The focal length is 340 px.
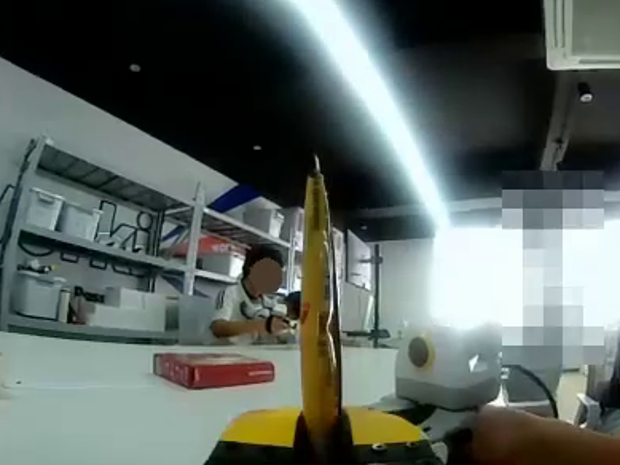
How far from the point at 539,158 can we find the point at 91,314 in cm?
470.7

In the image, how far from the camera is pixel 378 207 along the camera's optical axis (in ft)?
16.67

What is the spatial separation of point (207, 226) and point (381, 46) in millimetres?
2395

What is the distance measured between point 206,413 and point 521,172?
451.6 centimetres

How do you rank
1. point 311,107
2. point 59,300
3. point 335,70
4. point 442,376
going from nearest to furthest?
1. point 442,376
2. point 59,300
3. point 335,70
4. point 311,107

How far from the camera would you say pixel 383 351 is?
1.68 m

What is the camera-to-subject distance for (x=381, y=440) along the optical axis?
0.08 m

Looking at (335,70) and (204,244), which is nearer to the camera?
(335,70)

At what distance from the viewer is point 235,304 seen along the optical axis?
1885mm

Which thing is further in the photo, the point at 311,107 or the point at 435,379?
the point at 311,107

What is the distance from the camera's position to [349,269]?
2.19 metres

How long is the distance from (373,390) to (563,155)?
3950 mm

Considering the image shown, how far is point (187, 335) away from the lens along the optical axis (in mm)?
2042

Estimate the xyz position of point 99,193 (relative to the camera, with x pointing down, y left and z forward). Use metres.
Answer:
(-0.362, 1.829, 2.491)

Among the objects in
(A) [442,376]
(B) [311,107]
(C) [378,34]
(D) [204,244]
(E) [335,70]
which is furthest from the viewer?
(D) [204,244]

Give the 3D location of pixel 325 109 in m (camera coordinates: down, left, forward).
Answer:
(-1.111, -0.131, 2.876)

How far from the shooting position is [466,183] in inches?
166.86

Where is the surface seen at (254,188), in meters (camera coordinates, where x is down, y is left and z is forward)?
(-0.581, 0.740, 4.382)

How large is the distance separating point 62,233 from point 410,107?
9.752ft

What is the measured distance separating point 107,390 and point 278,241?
3.35 m

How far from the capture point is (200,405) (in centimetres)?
45.7

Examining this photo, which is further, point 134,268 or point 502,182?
point 502,182

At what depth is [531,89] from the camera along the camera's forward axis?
225.8 cm
